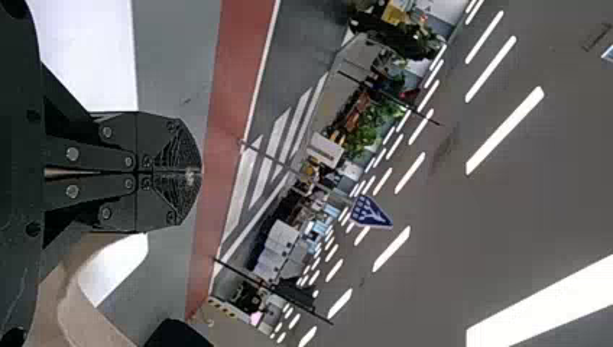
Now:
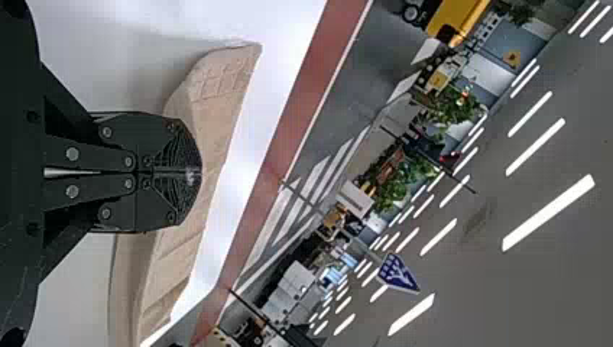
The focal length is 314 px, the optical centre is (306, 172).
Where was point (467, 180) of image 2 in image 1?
[431, 113]
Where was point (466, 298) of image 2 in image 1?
[438, 224]
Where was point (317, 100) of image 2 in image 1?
[259, 48]
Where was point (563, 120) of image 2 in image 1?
[514, 38]
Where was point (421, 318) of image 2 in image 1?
[401, 251]
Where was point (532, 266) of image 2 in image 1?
[493, 183]
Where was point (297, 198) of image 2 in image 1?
[263, 158]
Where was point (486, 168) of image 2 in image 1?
[447, 98]
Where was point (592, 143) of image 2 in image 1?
[540, 56]
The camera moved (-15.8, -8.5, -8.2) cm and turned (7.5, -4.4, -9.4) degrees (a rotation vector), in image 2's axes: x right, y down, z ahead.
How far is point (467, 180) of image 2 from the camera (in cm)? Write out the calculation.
Same point in image 1: (431, 113)
Lens distortion: small
Without the rotation = (431, 113) rotated by (-7.5, 4.4, 9.4) degrees = (463, 177)
Parallax in x = 463 − 467 = -4 px, too small to triangulate
Depth ≈ 849.9 cm
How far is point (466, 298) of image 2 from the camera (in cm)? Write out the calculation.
Same point in image 1: (438, 224)
Lens distortion: small
Without the rotation = (438, 224) rotated by (-7.5, 4.4, 9.4) degrees = (458, 295)
Parallax in x = 458 − 466 = -8 px, too small to triangulate
Depth ≈ 400.5 cm
